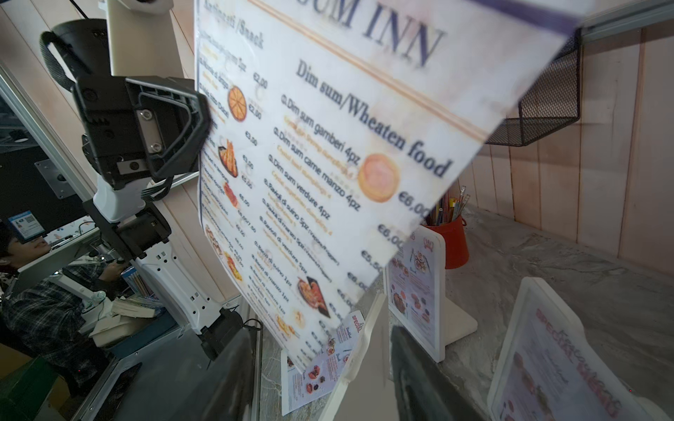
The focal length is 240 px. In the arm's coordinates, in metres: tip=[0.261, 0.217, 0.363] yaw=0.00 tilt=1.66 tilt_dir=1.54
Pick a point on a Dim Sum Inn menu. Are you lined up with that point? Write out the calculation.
Dim Sum Inn menu: pixel (361, 95)
Going straight down, the gripper lands: below the picture
Gap right in the picture ≈ 0.044 m
Gap up in the picture ≈ 0.011 m
Picture right, in the arm's axes = (cos(yaw), sin(yaw)) = (cos(0.00), sin(0.00)) = (1.000, 0.000)
Picture up, in the arm's axes = (-sin(yaw), cos(yaw)) = (0.000, 1.000)
Move = gap right · picture right + gap up · picture up = 0.044 · (1.000, 0.000) + 0.011 · (0.000, 1.000) = (0.044, 0.011) m
New position = tip + move = (0.261, 0.217) + (0.044, 0.011) = (0.305, 0.228) m
Length of the move = √(0.044² + 0.011²) = 0.045 m
Lined up (within 0.02 m)? 0.045 ≥ 0.02, so no
